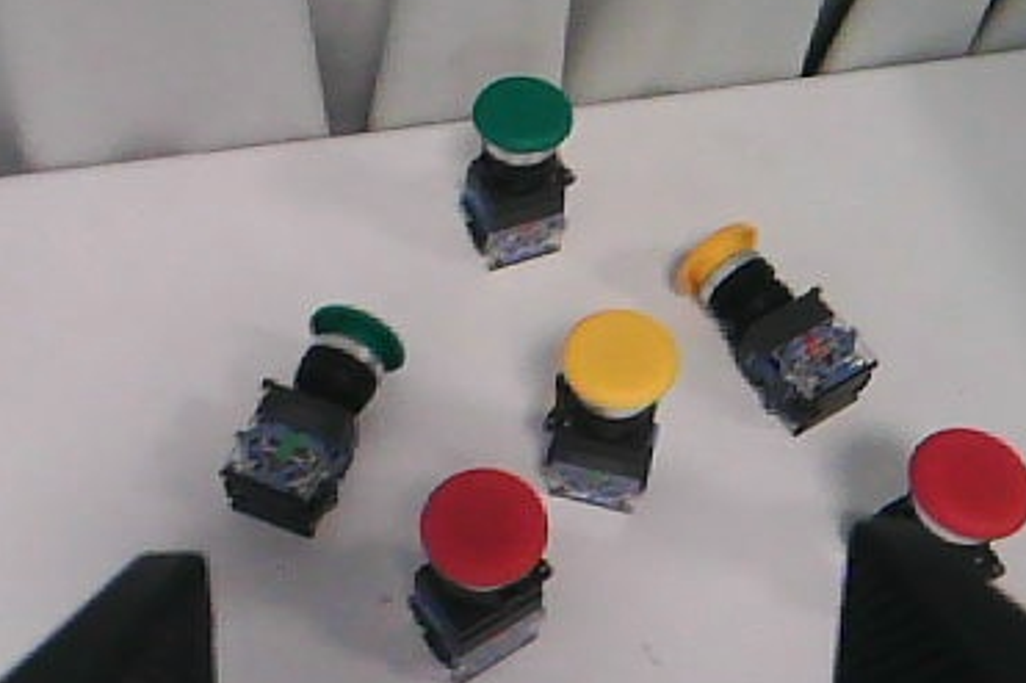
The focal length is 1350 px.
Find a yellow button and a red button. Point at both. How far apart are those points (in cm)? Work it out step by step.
Yellow button: at (623, 358), depth ≈ 43.6 cm
Red button: at (482, 515), depth ≈ 40.2 cm
Difference in the image plane ≈ 6.2 cm
Depth difference = 43.6 − 40.2 = 3.4 cm
Distance = √(difference in the image plane² + depth difference²) = √(6.2² + 3.4²) = 7.1 cm
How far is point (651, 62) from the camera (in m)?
0.60
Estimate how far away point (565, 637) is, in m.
0.46
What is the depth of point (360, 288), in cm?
54.0
